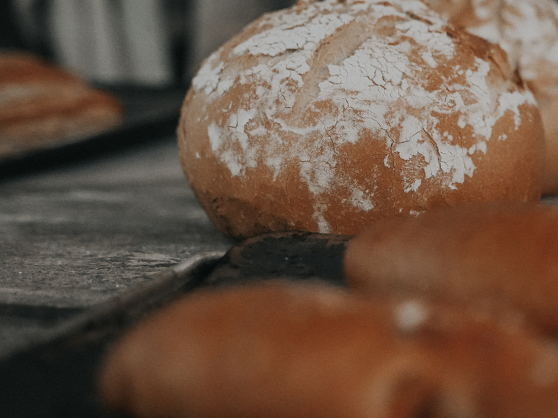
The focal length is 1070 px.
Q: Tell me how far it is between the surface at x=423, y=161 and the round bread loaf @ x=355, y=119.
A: 1.4 inches.
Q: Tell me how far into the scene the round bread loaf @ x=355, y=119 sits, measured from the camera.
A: 18.3 inches.
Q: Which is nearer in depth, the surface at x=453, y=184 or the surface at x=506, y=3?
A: The surface at x=453, y=184.
